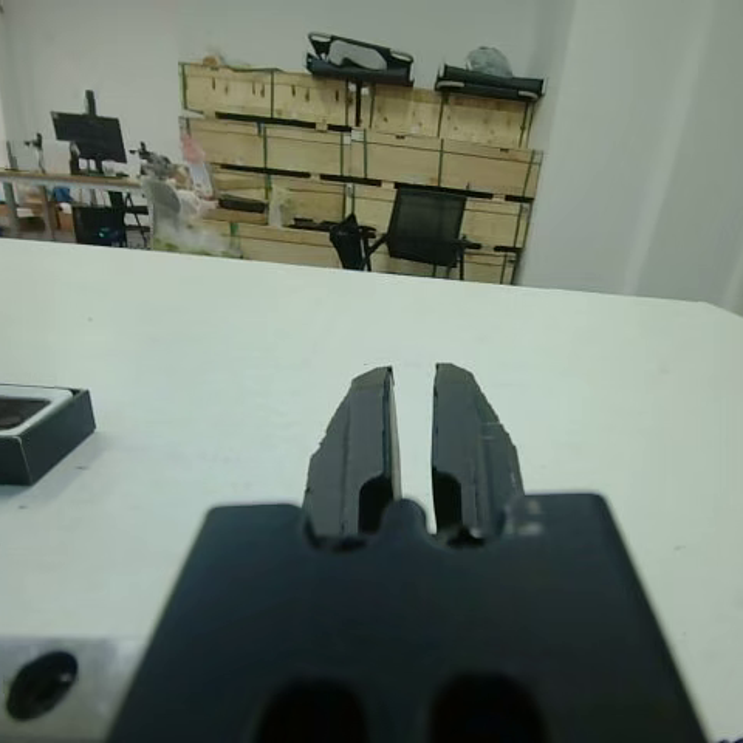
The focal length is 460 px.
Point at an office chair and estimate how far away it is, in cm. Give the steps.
Position in the image: (424, 234)
Edge pixels: (420, 262), (440, 189)
Size in the image = √((440 - 420)² + (262 - 189)²) = 76 px
Actual size ≈ 40.9 cm
Depth = focal length · actual size / size in the image = 460 · 40.9 / 76 = 247.6 cm
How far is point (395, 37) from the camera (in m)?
2.888
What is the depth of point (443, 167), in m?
2.782
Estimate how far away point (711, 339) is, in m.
0.540
